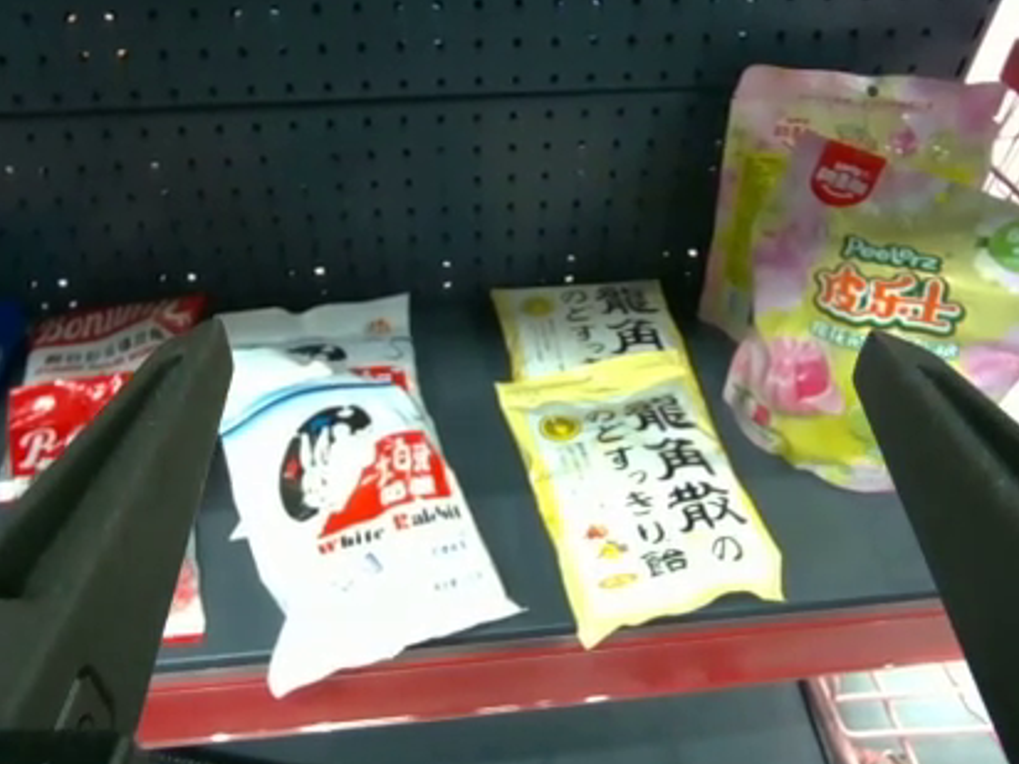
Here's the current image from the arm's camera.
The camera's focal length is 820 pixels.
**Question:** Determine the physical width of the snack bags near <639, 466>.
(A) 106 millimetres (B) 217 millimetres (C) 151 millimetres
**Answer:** (A) 106 millimetres

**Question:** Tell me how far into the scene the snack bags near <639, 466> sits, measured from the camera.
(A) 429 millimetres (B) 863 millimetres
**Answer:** (A) 429 millimetres

